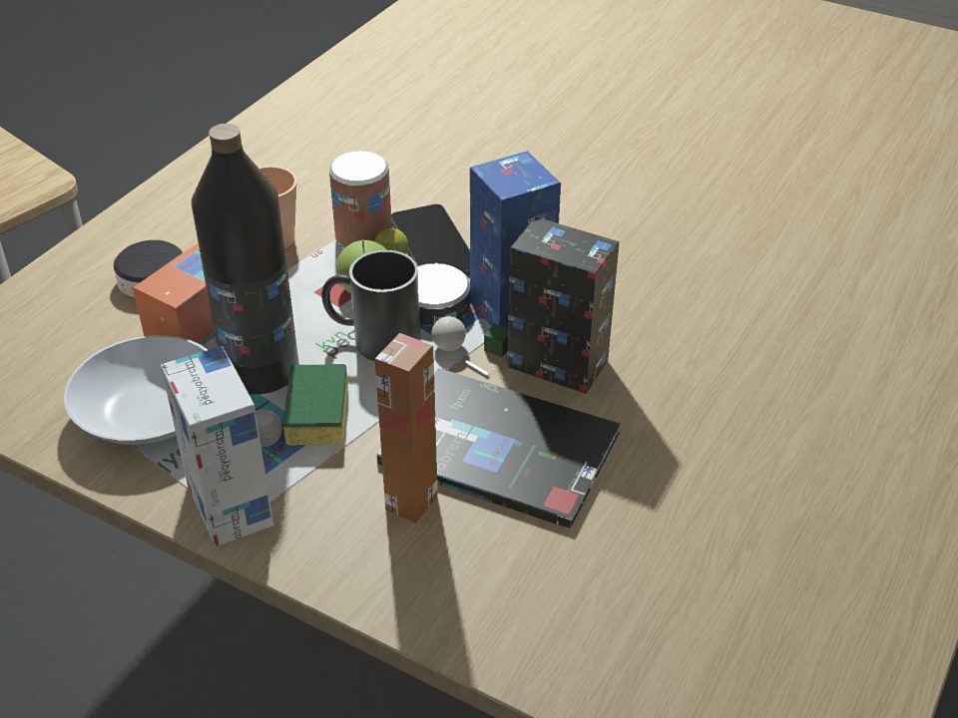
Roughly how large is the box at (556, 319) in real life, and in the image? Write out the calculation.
Actual span ≈ 18.2 cm
Edges: (551, 382), (566, 226)
Span in pixels = √((566 - 551)² + (382 - 226)²) = 157 px
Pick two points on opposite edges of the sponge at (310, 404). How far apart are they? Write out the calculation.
Actual span ≈ 6.4 cm
Edges: (285, 404), (345, 404)
Span in pixels = 345 - 285 = 60 px
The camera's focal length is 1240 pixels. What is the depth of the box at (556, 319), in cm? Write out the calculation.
Distance from the camera = focal length · actual span / span in pixels = 1240 · 18.2 / 157 = 143.7 cm
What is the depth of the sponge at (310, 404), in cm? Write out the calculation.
Distance from the camera = focal length · actual span / span in pixels = 1240 · 6.4 / 60 = 132.3 cm
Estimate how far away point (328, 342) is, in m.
1.45
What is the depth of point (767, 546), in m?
1.22
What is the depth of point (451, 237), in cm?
159.7
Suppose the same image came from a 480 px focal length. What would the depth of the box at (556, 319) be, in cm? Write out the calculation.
Distance from the camera = focal length · actual span / span in pixels = 480 · 18.2 / 157 = 55.6 cm
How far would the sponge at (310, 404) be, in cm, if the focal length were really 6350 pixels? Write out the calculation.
Distance from the camera = focal length · actual span / span in pixels = 6350 · 6.4 / 60 = 677.3 cm
